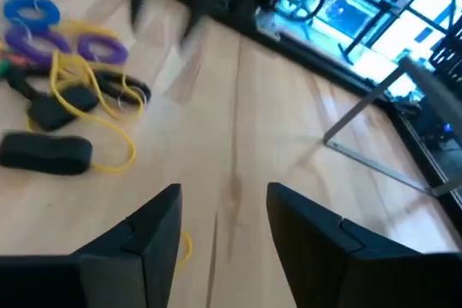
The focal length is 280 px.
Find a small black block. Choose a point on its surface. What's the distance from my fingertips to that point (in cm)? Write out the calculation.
Where the fingertips would meet: pixel (231, 200), depth ≈ 10.9 cm
Small black block: pixel (52, 154), depth ≈ 17.5 cm
Ahead = object depth − fingertip depth = 17.5 − 10.9 = 6.6 cm
Right of the fingertips ≈ -10.6 cm
Down from the fingertips ≈ -1.7 cm
Distance = √(ahead² + right² + down²) = √(6.6² + (-10.6)² + (-1.7)²) = 12.6 cm
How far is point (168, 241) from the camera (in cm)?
8.0
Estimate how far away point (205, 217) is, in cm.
21.9
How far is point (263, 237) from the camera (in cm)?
23.0
